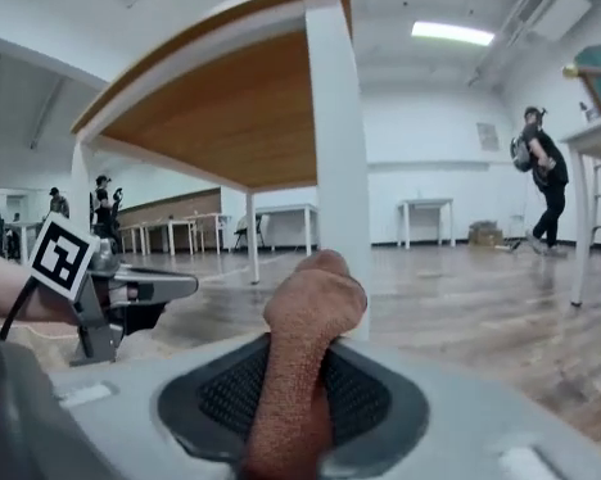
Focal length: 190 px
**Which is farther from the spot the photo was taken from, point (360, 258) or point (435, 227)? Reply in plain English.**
Point (435, 227) sits farther back.

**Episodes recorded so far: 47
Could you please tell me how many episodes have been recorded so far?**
So far, 47 episodes have been recorded.

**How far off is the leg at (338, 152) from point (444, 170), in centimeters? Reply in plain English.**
~380.7 cm

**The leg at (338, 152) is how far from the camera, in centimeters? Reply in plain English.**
The depth is 18.1 cm.

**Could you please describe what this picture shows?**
A wide-angle view from a gripper holding a brown, textured object near a table, in a bright room with white-legged tables, a wooden-look floor and a few people in the background.

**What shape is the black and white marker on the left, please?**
Square

